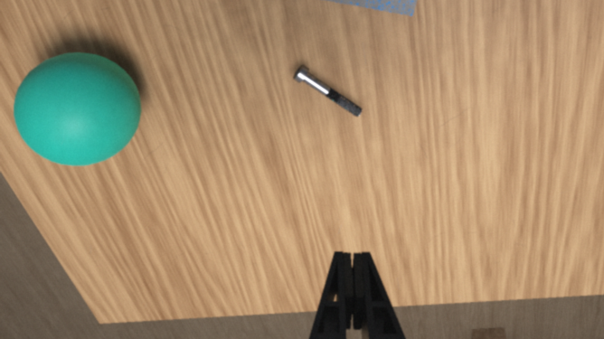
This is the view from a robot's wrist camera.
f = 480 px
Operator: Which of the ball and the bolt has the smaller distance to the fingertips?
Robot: the bolt
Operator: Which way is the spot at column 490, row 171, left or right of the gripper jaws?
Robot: right
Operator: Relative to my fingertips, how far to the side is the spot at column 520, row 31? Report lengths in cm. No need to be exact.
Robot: right 9 cm
